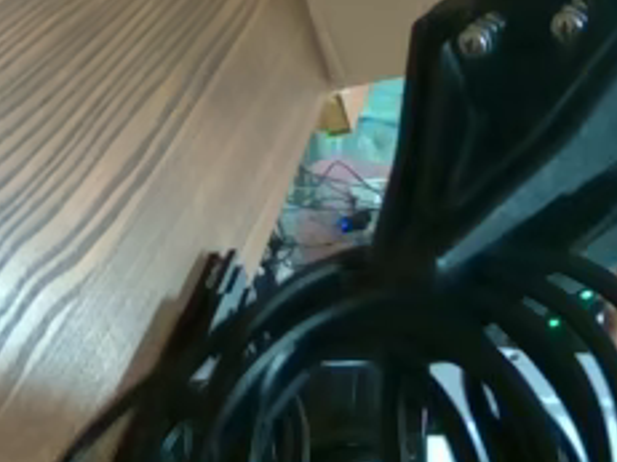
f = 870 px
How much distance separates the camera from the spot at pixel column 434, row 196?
14.8 centimetres
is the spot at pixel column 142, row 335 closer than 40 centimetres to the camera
no
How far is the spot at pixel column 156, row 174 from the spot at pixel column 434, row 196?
41.2 centimetres
